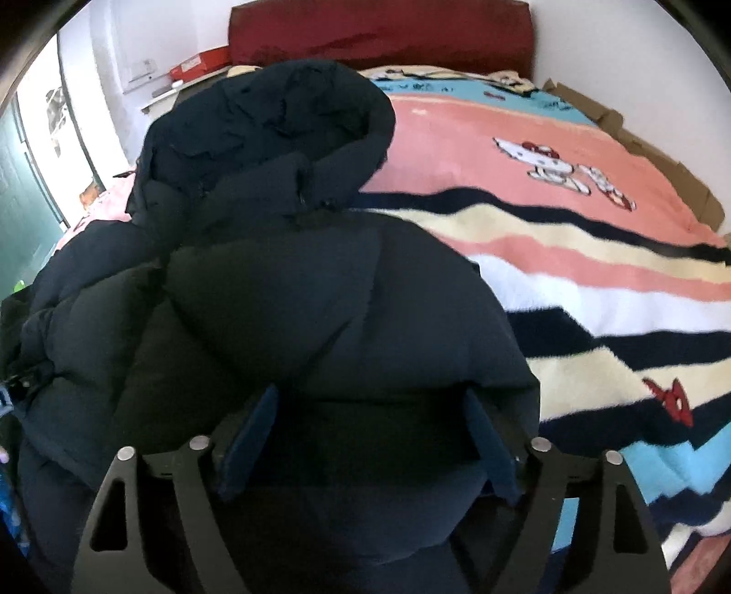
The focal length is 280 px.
Prompt: Estimate the camera's range to the jacket at 319,297. Say it as you would aloud.
Response: one hundred twelve millimetres

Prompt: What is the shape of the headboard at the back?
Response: It is a wide, low shape, roughly rectangular.

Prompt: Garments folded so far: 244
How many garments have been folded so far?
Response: 244 garments

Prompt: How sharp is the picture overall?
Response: It is fairly clear, though fine details look a little soft and smeared.

Prompt: need distance the jacket at 319,297 to pixel 340,252
Say it as you would aloud.
Response: twenty-three millimetres

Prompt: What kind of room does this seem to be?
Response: It looks like a bedroom, with a bed that has a dark red headboard.

Prompt: So how far is pixel 321,289 from pixel 291,368? Say it as you would aloud.
Response: thirty-four millimetres

